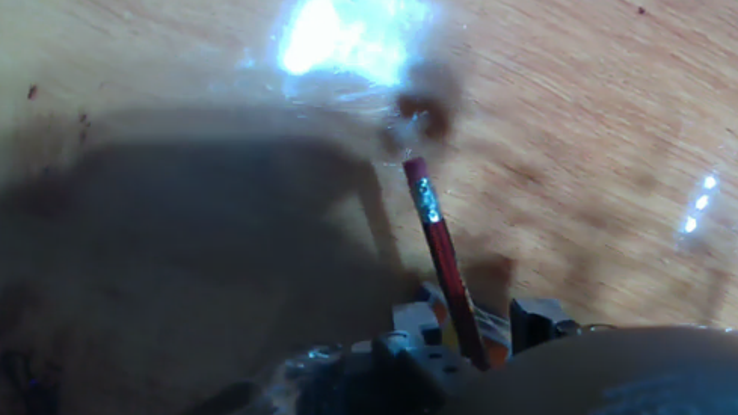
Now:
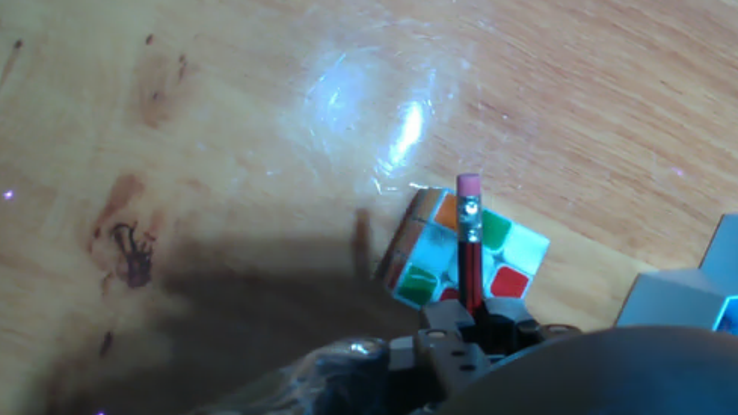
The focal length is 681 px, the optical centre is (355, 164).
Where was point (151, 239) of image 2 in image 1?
[56, 369]
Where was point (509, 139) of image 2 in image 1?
[534, 211]
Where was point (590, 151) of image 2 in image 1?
[636, 222]
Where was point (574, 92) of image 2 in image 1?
[618, 146]
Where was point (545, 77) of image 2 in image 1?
[582, 128]
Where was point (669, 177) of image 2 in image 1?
[730, 250]
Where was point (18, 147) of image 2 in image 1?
out of view
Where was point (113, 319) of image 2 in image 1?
out of view
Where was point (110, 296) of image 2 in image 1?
out of view
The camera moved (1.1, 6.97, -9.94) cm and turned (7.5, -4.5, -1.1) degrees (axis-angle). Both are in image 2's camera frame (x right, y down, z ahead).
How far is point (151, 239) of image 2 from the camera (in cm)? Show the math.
In image 1: (56, 369)
Lens distortion: small
Corrected for the turn = (56, 369) rotated by (-7.5, 4.5, 1.1) degrees = (100, 457)
Shift in y = 457 - 239 = 218 px
Pixels from centre = 457 - 164 = 293 px
Depth = (focal length × move down - pixels from centre × move ahead) / shift = (681 × 6.97 - 293 × (-9.94)) / 218 = (4746.57 - (-2912.42)) / 218 = 7658.99 / 218 = 35.1 cm
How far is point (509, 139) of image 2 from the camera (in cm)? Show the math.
In image 1: (534, 211)
Lens distortion: small
Corrected for the turn = (534, 211) rotated by (-7.5, 4.5, 1.1) degrees = (595, 308)
Shift in y = 308 - 139 = 169 px
Pixels from centre = 308 - 164 = 144 px
Depth = (focal length × move down - pixels from centre × move ahead) / shift = (681 × 6.97 - 144 × (-9.94)) / 169 = (4746.57 - (-1431.36)) / 169 = 6177.93 / 169 = 36.6 cm
